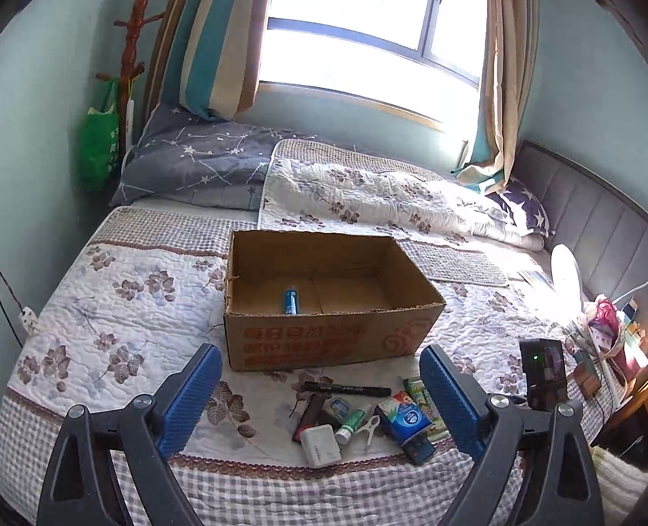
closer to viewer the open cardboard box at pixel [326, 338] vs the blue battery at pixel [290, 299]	The open cardboard box.
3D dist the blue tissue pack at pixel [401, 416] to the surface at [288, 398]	6.3 in.
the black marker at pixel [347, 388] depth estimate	14.1 in.
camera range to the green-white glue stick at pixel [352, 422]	11.8 in.
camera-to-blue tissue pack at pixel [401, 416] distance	12.1 in.
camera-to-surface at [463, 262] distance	30.6 in.
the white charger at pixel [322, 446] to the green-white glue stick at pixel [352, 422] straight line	2.2 in.
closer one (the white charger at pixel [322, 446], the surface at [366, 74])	The white charger at pixel [322, 446].
